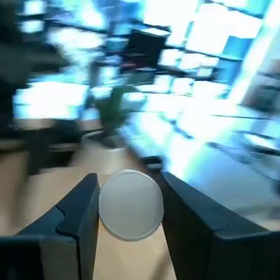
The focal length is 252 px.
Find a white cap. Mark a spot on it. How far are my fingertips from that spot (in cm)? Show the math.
Where the fingertips would meet: pixel (130, 184), depth: about 10.9 cm
White cap: pixel (131, 204), depth: about 9.4 cm
Forward = object depth - fingertip depth = 9.4 - 10.9 = -1.5 cm
Right of the fingertips: about -0.1 cm
Down from the fingertips: about 0.5 cm
Straight-line distance = sqrt(forward^2 + right^2 + down^2) = sqrt((-1.5)^2 + (-0.1)^2 + 0.5^2) = 1.6 cm
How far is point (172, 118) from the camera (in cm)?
374.8
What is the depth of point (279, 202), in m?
2.51
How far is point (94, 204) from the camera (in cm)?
8.4
